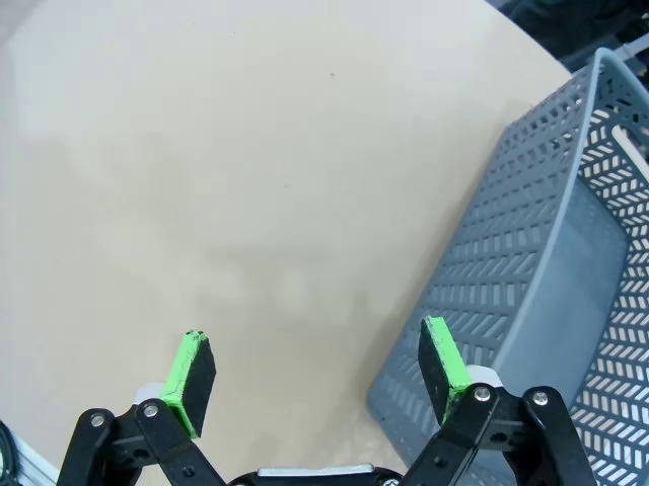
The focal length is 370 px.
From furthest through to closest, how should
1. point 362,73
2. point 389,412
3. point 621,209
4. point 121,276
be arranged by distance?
1. point 621,209
2. point 362,73
3. point 121,276
4. point 389,412

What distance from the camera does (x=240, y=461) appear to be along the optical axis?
231mm

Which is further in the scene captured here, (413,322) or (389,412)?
(413,322)

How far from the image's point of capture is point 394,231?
26.0cm

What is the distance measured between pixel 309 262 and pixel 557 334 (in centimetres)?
23.0

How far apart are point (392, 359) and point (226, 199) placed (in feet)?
0.512

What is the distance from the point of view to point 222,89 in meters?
0.247

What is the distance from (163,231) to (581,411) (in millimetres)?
389

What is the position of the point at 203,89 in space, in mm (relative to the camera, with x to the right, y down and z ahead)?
(-89, -121, 245)

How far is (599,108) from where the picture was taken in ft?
0.708

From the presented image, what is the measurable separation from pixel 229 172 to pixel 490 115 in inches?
8.72

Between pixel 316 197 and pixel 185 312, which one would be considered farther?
pixel 316 197

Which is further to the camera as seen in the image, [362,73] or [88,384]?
[362,73]

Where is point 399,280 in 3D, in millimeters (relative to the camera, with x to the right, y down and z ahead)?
(53, 19, 258)

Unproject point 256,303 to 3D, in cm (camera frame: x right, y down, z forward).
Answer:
(-4.5, 3.3, 24.1)

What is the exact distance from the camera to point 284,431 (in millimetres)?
237

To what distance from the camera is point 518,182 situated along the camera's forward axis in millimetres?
211

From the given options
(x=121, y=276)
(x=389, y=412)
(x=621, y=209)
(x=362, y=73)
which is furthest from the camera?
(x=621, y=209)

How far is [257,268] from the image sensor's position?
243 millimetres

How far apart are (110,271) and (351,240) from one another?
0.557 feet

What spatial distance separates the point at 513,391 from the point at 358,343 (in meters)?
0.147

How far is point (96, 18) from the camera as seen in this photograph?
0.763 ft

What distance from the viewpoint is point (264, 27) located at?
10.08 inches
